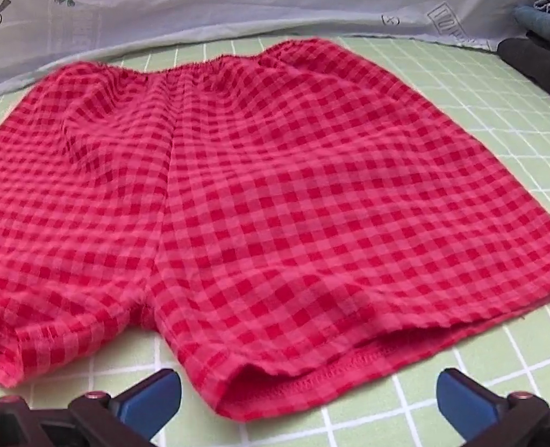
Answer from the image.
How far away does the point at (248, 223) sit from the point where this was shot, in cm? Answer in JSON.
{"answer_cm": 24.4}
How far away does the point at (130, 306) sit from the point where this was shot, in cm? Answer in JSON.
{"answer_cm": 19.7}
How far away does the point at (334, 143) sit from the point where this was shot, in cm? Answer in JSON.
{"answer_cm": 30.8}
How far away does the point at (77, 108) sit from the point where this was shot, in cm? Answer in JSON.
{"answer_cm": 33.4}
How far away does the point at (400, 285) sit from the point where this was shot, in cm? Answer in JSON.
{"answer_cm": 21.3}
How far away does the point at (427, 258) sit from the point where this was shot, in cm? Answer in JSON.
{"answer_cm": 23.0}
